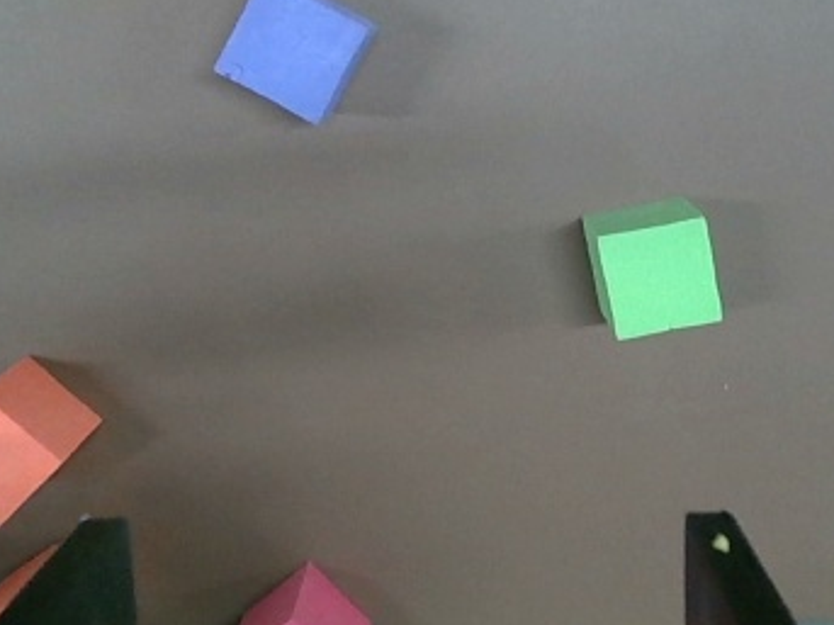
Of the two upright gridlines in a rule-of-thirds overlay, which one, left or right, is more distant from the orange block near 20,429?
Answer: right
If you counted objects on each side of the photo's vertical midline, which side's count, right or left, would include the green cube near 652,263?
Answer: right
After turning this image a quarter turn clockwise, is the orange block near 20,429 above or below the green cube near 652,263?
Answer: above
